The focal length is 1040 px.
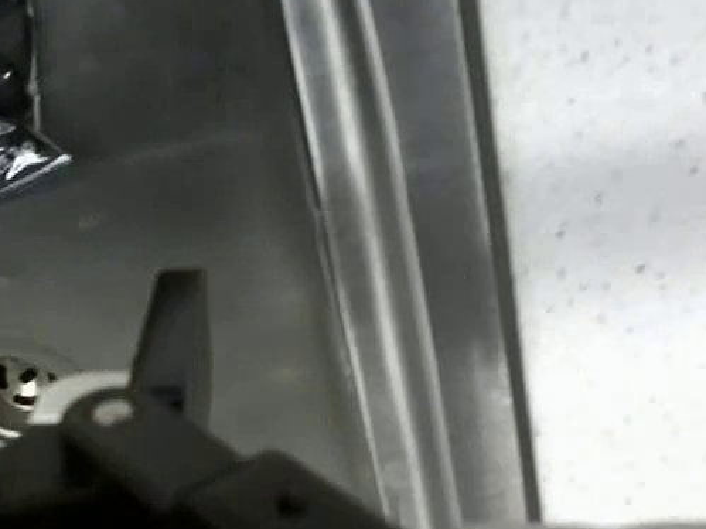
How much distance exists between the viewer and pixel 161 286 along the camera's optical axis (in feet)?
0.48

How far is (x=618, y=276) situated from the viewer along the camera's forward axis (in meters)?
0.32

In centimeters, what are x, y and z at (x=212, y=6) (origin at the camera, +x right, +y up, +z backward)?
(-3.9, 7.1, -28.0)

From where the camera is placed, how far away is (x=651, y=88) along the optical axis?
0.29 meters

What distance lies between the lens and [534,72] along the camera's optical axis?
28.9 cm

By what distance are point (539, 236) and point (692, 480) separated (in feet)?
0.34

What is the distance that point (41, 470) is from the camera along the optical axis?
113 mm

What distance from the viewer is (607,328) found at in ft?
1.06

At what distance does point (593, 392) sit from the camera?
0.33 metres

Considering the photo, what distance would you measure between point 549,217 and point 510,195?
1.3 centimetres

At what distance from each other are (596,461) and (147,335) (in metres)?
0.24

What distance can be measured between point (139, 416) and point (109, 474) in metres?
0.01

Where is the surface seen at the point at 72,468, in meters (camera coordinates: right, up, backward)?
(-0.030, -0.022, -0.111)

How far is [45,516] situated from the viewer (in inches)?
4.43

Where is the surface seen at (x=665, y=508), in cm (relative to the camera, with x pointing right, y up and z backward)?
(10.1, -7.9, -35.1)

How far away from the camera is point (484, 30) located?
283 millimetres
